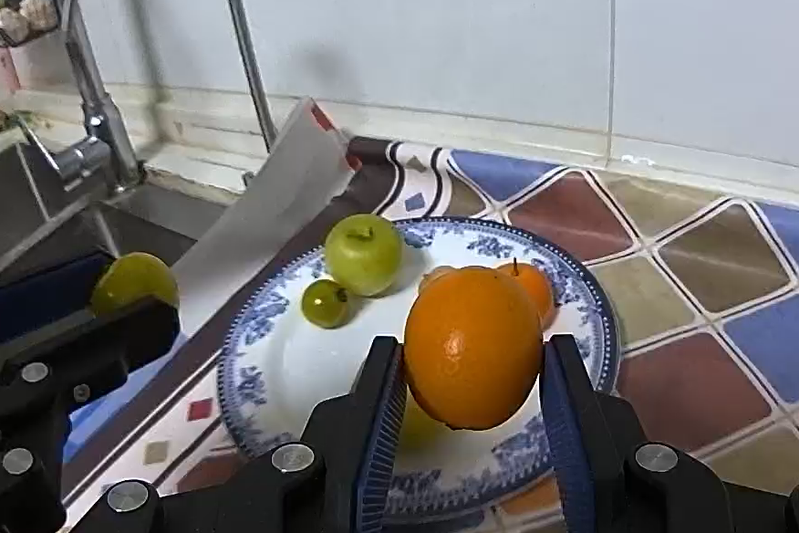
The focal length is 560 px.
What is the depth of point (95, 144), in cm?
49.0
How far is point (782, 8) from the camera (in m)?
0.278
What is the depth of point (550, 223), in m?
0.384
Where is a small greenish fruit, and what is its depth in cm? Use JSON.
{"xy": [325, 298], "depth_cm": 31.1}
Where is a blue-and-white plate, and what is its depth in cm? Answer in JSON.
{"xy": [279, 364], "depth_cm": 29.2}
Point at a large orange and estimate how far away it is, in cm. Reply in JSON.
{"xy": [472, 331], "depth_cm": 10.8}
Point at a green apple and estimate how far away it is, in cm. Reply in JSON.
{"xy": [360, 249], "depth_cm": 31.9}
